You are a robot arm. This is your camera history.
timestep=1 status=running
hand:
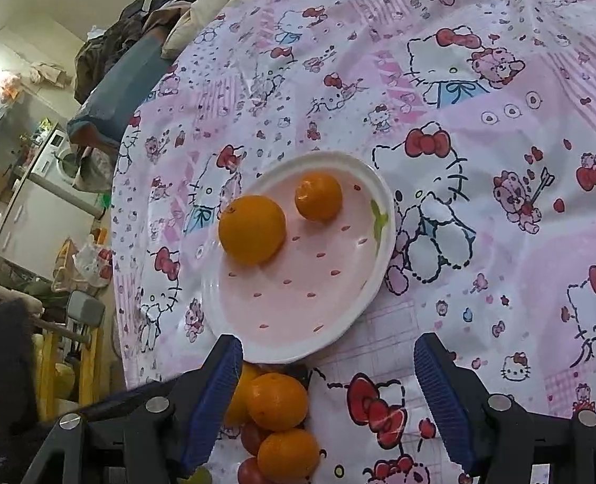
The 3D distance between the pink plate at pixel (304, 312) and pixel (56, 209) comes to 2723mm.
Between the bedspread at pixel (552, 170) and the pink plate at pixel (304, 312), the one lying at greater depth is the pink plate.
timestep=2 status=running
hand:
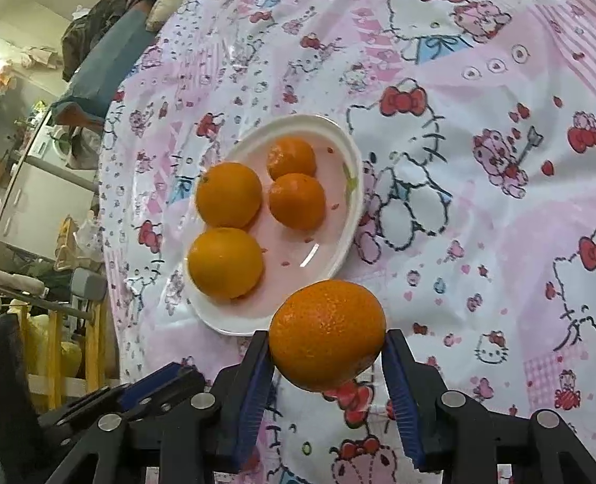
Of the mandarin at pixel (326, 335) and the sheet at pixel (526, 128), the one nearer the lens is the mandarin.
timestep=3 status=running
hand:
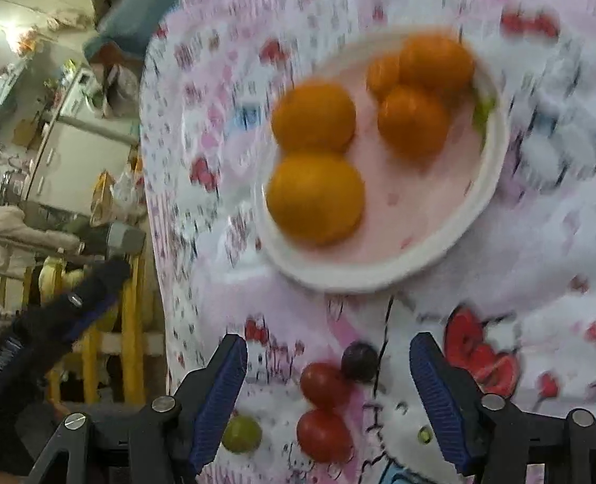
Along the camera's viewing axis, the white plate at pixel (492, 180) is 136mm out.
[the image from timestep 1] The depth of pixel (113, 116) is 515mm.
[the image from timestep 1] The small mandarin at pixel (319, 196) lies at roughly 273mm from the camera.
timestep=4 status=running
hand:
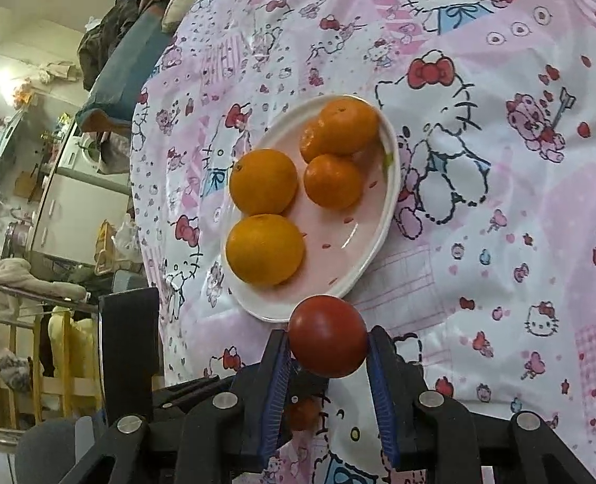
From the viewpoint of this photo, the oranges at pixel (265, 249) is 242mm away.
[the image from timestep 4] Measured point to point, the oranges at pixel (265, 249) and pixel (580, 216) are 208mm apart.
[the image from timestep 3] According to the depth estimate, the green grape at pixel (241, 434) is 213mm from the camera.
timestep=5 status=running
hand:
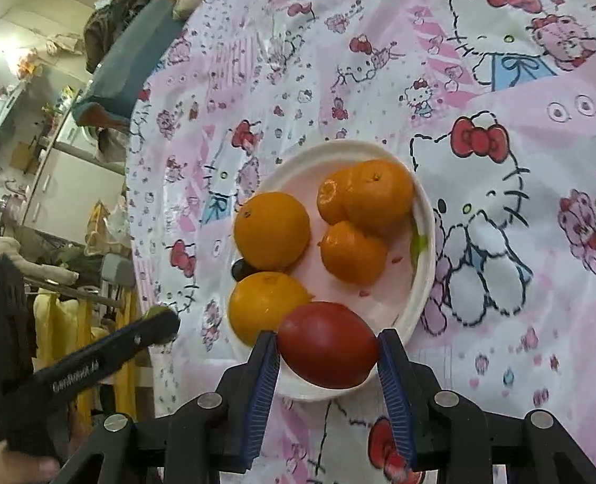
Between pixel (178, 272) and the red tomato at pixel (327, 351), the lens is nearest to the red tomato at pixel (327, 351).
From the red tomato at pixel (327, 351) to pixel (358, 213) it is 102mm.
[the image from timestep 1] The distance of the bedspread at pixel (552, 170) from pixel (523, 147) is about 29mm.
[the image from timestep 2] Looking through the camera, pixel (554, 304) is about 125mm away.
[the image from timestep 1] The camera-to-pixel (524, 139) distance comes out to 194mm.
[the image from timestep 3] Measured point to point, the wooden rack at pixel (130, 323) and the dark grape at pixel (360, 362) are 1459mm apart.
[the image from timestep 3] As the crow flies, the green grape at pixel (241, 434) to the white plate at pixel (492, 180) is 235mm.
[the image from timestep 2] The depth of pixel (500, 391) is 124mm.
